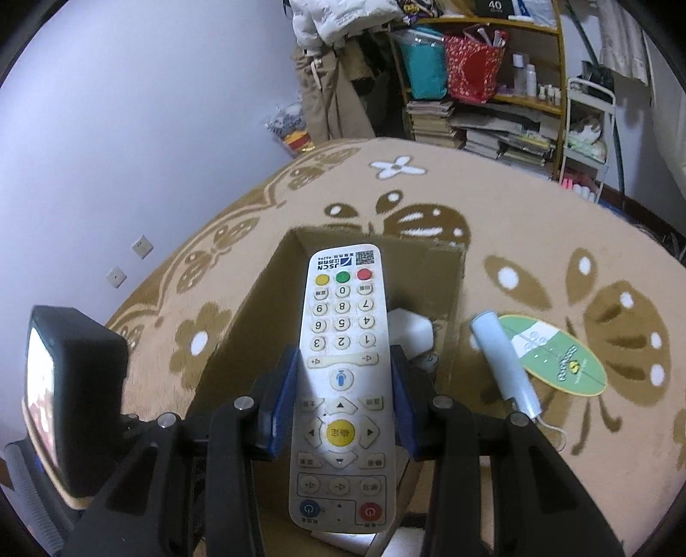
If I'm looking through this camera, how far away is the point at (263, 224) in mm? Reply in plain English.
=> Depth: 427 millimeters.
What is the distance between the camera and the point at (510, 233) in mm? Reply in plain English.
=> The point at (510, 233) sits about 280 millimeters away.
Please identify which of the point at (299, 109) and the point at (504, 349) is nearest the camera. Reply in plain English.
=> That's the point at (504, 349).
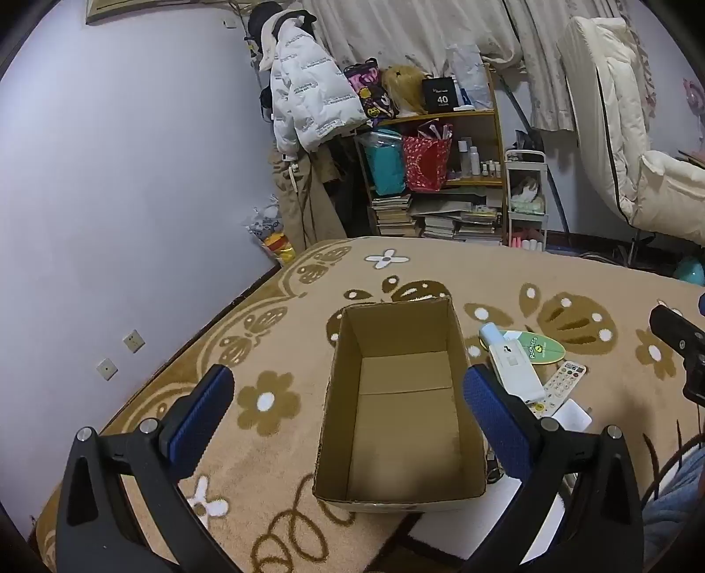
If I'm looking through this camera, how far away is the point at (162, 305) in mm? Reply in plain English.
=> Depth: 1068 millimeters.
What is the distance between the camera and the point at (152, 280) in mm? Reply in plain English.
=> The point at (152, 280) sits about 1018 millimeters away.
Please identify which of the point at (205, 120) and the point at (260, 311) is nearest the camera. Reply in plain English.
=> That's the point at (260, 311).
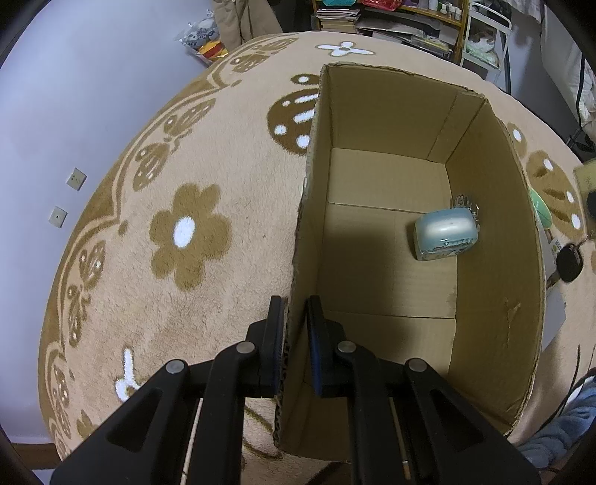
If I'm looking through this camera, how far away is the point at (448, 217) in mm? Reply in plain English.
=> Depth: 142 millimeters.
What is the distance between the camera and the point at (137, 112) in mm? Reply in plain English.
=> The point at (137, 112) sits about 785 millimeters away.
Please identify which of the point at (413, 77) and the point at (127, 368) is nearest the camera. Reply in plain English.
=> That's the point at (413, 77).
